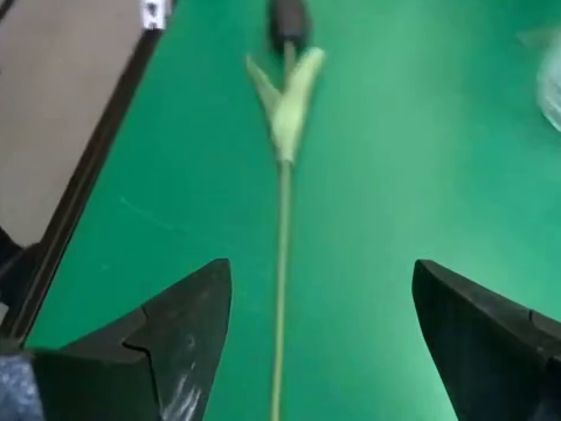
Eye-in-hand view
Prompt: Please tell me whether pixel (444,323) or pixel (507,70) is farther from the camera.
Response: Pixel (507,70)

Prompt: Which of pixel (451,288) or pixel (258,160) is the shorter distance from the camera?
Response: Pixel (451,288)

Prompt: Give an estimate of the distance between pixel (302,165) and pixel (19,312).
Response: ~0.198 m

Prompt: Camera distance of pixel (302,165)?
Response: ~0.252 m

